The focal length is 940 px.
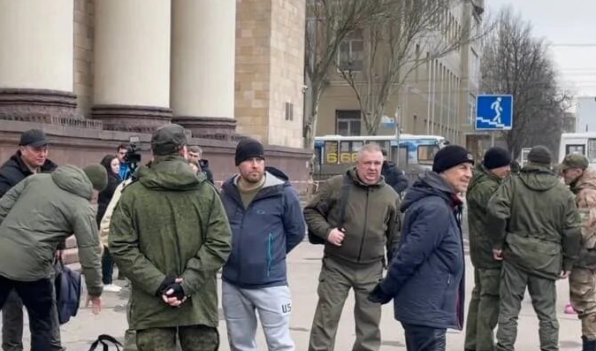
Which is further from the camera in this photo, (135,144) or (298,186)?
(298,186)

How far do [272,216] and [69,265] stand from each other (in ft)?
25.6

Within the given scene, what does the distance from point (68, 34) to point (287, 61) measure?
11.7m

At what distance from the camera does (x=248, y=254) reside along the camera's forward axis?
6348 mm

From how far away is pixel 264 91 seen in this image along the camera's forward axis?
24265 millimetres

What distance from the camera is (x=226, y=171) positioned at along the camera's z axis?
19881 mm

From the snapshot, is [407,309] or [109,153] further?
[109,153]

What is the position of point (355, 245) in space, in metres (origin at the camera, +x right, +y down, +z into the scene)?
(0.45, 0.56, 7.57)

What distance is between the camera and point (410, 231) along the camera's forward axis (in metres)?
5.70

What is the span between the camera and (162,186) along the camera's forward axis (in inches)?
208

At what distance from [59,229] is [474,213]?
4.19 m

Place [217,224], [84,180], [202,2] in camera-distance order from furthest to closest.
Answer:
[202,2]
[84,180]
[217,224]

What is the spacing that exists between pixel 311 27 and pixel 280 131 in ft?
43.2

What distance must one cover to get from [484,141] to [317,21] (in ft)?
93.8

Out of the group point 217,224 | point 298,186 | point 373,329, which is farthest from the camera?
point 298,186

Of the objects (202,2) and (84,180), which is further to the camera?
(202,2)

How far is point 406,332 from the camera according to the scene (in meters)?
5.55

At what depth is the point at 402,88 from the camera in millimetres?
56733

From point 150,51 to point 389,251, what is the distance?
10.2 m

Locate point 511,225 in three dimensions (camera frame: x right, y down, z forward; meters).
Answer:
(1.82, 0.44, 8.29)

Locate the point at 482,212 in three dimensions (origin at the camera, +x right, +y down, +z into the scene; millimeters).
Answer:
(1681, 344, 8827)

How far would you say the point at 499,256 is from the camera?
842cm

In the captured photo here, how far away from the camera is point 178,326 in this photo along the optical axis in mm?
5239
